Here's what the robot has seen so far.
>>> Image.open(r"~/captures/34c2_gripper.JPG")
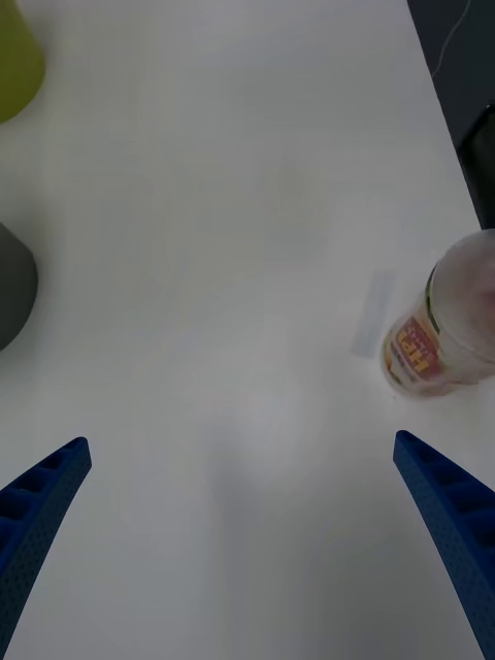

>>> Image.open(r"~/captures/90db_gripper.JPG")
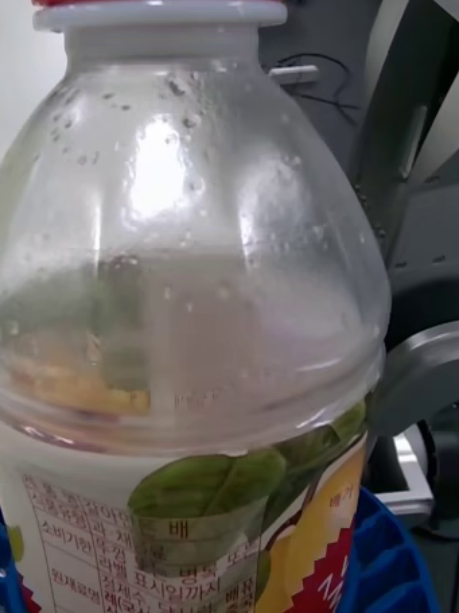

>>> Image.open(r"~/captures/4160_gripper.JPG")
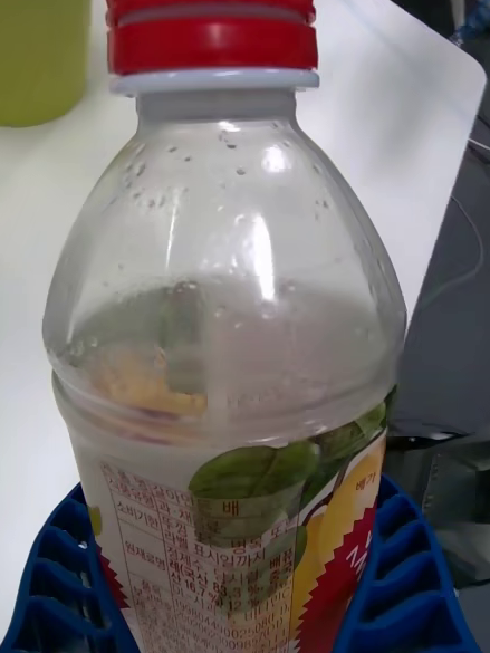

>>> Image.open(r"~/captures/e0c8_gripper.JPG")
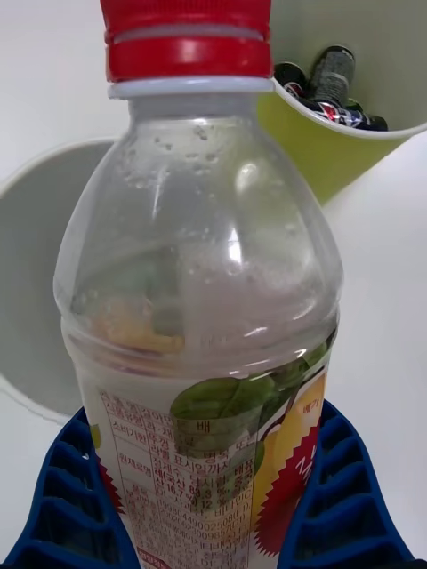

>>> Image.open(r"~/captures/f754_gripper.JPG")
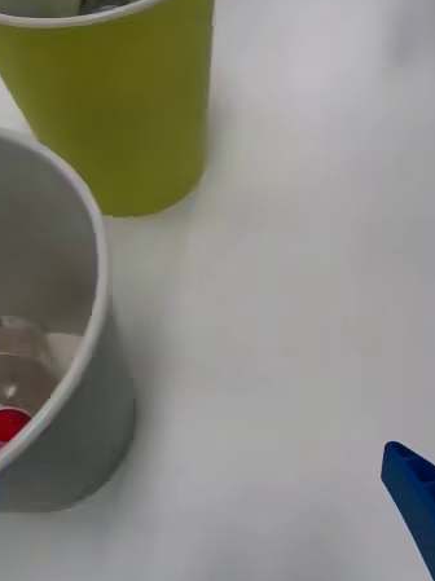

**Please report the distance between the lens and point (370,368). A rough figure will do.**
around 44 centimetres

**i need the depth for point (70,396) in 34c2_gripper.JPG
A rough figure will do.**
around 37 centimetres

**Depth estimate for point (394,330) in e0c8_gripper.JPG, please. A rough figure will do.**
around 49 centimetres

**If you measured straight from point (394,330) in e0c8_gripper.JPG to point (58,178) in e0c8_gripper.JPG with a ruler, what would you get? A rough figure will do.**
around 46 centimetres

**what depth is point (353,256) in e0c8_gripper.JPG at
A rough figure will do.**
around 50 centimetres

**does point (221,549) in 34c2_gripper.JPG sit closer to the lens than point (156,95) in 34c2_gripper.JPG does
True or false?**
true

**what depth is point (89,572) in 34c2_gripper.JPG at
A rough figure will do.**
around 33 centimetres

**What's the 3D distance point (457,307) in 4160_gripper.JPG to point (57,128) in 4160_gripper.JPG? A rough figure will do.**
around 160 centimetres

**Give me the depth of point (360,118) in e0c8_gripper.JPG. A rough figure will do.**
around 36 centimetres

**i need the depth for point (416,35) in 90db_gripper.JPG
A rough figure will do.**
around 36 centimetres

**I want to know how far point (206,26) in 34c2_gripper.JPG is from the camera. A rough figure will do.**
around 47 centimetres

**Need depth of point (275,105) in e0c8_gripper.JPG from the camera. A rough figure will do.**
around 30 centimetres

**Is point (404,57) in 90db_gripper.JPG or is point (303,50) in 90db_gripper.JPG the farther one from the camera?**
point (303,50) in 90db_gripper.JPG

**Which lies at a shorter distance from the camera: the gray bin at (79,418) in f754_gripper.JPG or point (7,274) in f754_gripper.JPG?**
the gray bin at (79,418) in f754_gripper.JPG

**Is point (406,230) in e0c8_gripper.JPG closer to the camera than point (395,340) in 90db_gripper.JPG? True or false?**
false

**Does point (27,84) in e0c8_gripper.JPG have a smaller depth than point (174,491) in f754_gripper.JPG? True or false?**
false

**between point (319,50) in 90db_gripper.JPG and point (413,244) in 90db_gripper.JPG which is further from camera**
point (319,50) in 90db_gripper.JPG

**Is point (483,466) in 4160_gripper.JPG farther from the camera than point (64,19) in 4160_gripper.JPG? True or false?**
true

